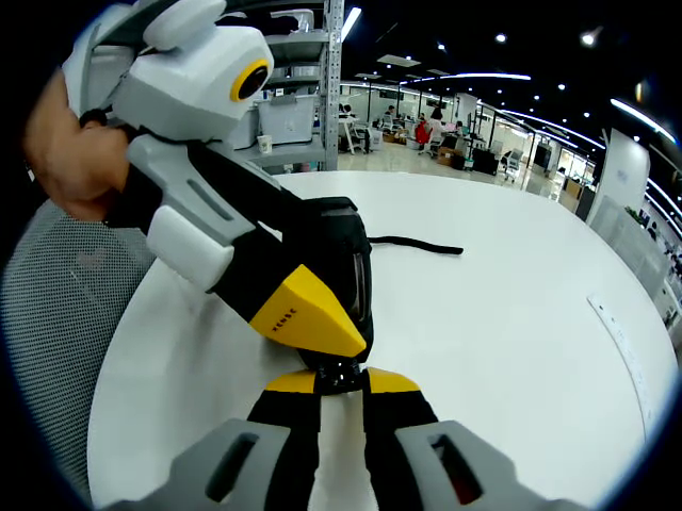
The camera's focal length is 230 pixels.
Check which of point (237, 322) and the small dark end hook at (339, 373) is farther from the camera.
point (237, 322)
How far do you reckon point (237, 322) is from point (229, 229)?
11.7 centimetres
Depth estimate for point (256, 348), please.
14.2 centimetres
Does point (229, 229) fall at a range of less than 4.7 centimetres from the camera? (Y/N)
N
